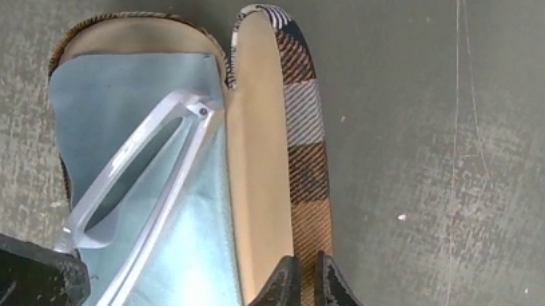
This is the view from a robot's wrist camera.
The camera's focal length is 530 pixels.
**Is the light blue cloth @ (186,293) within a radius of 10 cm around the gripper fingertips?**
yes

